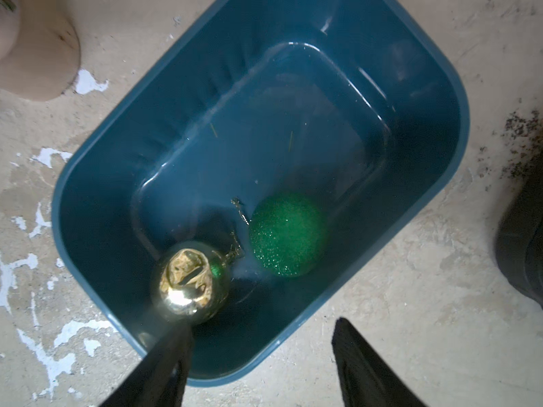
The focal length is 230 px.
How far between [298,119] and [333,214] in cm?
8.2

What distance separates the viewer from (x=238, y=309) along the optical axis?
0.640 ft

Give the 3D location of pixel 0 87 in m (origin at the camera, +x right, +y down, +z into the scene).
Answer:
(-0.221, -0.088, 0.175)

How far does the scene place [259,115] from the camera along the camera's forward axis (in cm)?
19.6

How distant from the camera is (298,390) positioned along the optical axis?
20.7cm

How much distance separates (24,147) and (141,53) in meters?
0.136

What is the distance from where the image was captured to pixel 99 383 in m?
0.206

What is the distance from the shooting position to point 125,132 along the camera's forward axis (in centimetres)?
14.3

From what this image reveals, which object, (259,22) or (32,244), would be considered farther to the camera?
(32,244)

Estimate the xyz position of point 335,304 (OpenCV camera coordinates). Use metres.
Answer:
(0.056, 0.083, 0.205)

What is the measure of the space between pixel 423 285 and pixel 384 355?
6.7 centimetres

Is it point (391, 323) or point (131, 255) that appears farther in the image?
point (391, 323)

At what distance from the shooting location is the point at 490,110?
20.1 cm

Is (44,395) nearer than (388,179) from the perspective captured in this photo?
No

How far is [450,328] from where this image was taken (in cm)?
20.6

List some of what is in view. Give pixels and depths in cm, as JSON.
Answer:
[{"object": "gold ornament", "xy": [190, 282], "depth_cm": 15.0}, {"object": "green ornament", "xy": [287, 234], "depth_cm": 14.8}]

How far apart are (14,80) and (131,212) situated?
0.420 ft

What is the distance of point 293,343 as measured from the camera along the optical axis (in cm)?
20.5
